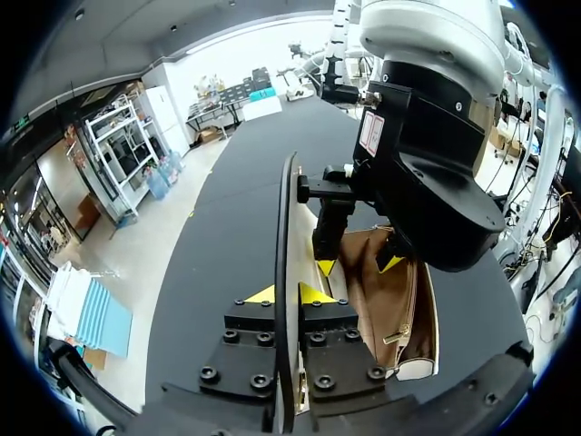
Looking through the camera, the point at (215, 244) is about 415mm away.
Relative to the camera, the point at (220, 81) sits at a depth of 4069mm.
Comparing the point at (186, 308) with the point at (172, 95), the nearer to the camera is the point at (186, 308).
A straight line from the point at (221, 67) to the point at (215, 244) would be 5612mm long.
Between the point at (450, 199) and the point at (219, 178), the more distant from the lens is the point at (219, 178).
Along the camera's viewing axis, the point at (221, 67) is 3819mm out.
